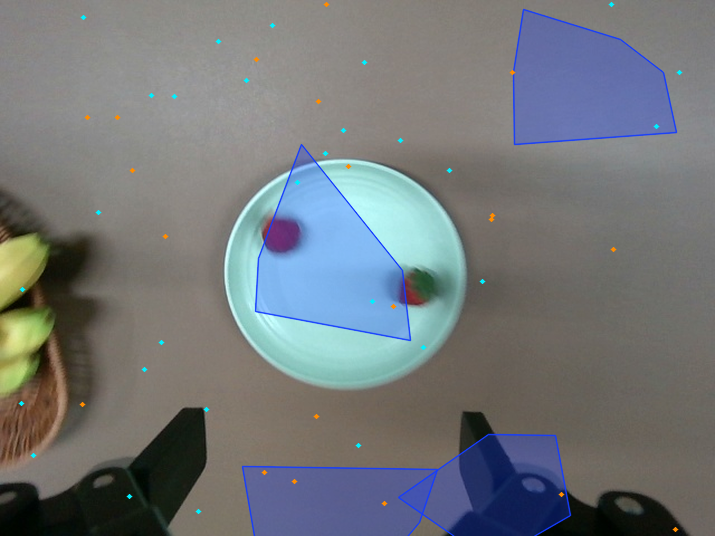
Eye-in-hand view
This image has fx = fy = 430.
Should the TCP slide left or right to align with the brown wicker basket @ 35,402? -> Pretty sure it's left.
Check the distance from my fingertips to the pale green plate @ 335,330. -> Around 22.7 cm, I'd say.
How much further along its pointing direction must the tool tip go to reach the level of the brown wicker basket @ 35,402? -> 23.8 cm in the pointing direction.
